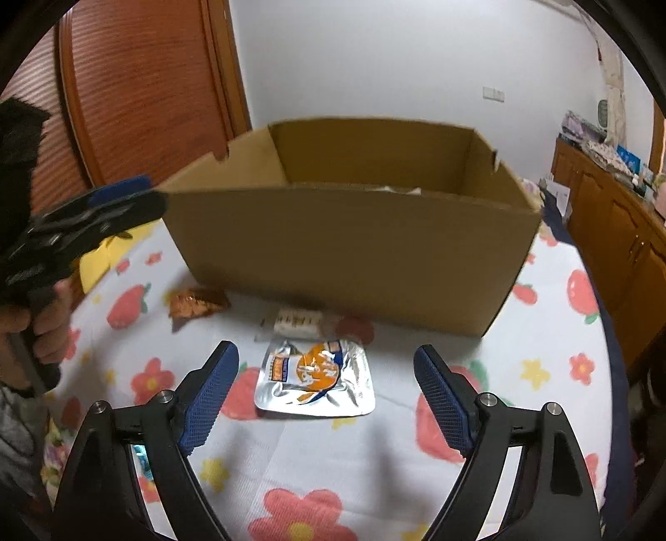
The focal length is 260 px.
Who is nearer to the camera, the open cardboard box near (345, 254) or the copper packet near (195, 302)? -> the open cardboard box
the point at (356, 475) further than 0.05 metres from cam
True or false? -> true
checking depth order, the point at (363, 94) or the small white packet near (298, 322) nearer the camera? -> the small white packet near (298, 322)
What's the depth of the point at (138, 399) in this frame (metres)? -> about 0.170 metres
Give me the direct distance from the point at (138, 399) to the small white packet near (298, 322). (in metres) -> about 0.173 metres
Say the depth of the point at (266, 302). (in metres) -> about 0.245 metres
